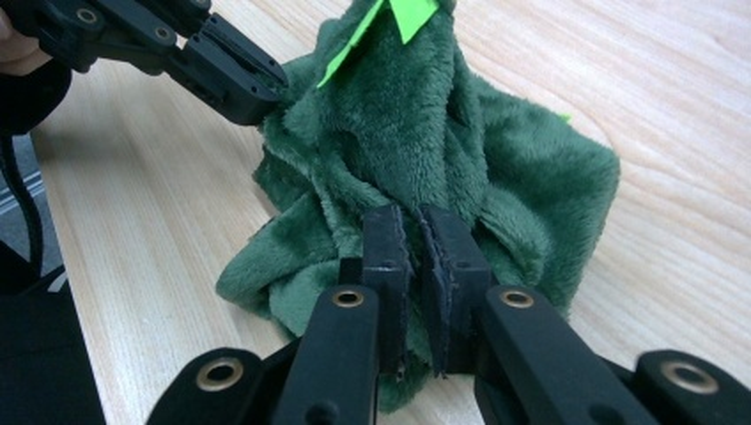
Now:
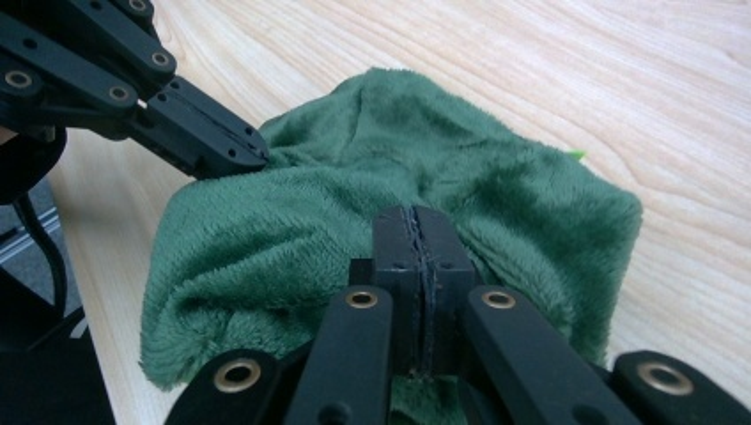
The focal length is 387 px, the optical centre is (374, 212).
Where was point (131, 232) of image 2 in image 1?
[113, 185]
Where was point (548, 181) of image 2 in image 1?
[530, 135]
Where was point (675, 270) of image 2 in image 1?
[646, 238]
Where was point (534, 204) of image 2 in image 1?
[513, 158]
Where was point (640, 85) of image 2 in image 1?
[628, 66]
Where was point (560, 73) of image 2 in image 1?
[552, 50]
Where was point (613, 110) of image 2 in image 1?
[601, 88]
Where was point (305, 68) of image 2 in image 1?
[299, 32]
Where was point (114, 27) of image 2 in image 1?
out of view
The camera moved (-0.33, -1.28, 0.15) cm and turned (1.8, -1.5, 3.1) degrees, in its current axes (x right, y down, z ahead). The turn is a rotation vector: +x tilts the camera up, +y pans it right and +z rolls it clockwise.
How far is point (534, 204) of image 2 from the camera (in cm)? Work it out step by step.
Match in image 1: (513, 158)
Lens distortion: small
Corrected for the turn = (513, 158) rotated by (-1.8, 1.5, -3.1) degrees = (521, 162)
Shift in y = 162 − 204 = -42 px
Pixels from centre = 162 − 212 = -50 px
Depth = (focal length × move down − pixels from centre × move ahead) / shift = (387 × (-1.28) − (-50) × 0.15) / (-42) = (-495.36 − (-7.5)) / (-42) = -487.86 / (-42) = 11.6 cm
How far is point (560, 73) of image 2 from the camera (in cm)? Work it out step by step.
Match in image 1: (552, 50)
Lens distortion: small
Corrected for the turn = (552, 50) rotated by (-1.8, 1.5, -3.1) degrees = (553, 53)
Shift in y = 53 − 73 = -20 px
Pixels from centre = 53 − 212 = -159 px
Depth = (focal length × move down − pixels from centre × move ahead) / shift = (387 × (-1.28) − (-159) × 0.15) / (-20) = (-495.36 − (-23.85)) / (-20) = -471.51 / (-20) = 23.6 cm
